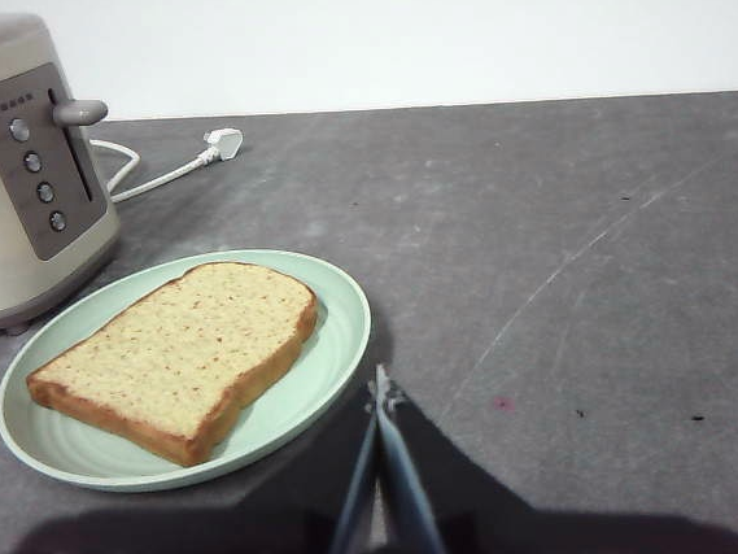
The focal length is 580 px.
* **the point at 729,369 depth value:** 11.6in.
* **the point at 121,505 z distance from camera:** 10.6in.
* **the point at 506,11 depth (from camera):** 26.1in.
* **the point at 598,291 camera distance:** 14.3in.
* **the point at 650,35 distance to camera:** 25.4in.
* **more distant: the point at 348,269 or the point at 353,465:** The point at 348,269.
* **d(the point at 729,369, the point at 506,11):** 19.9in.
